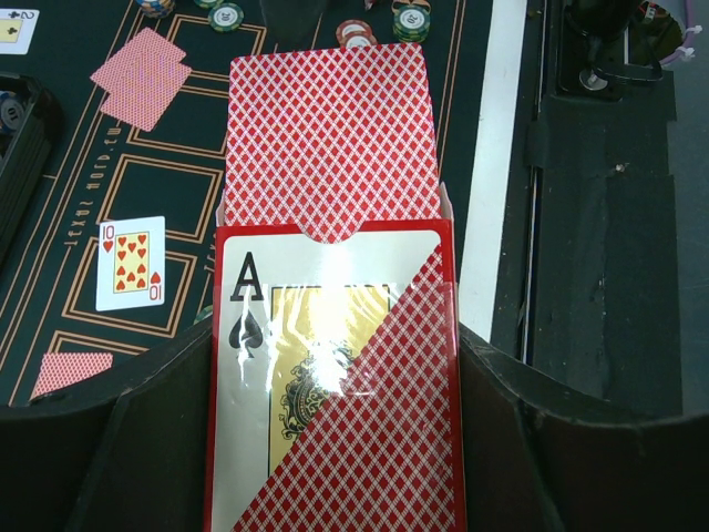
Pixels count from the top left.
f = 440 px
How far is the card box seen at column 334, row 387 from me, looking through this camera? 4 inches
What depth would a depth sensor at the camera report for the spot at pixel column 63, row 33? 19 inches
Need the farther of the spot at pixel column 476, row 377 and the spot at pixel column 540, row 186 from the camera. The spot at pixel column 540, row 186
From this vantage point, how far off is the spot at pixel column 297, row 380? 4 inches
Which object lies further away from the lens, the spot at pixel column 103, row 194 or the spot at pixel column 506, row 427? The spot at pixel column 103, row 194
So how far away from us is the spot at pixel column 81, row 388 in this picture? 3 inches
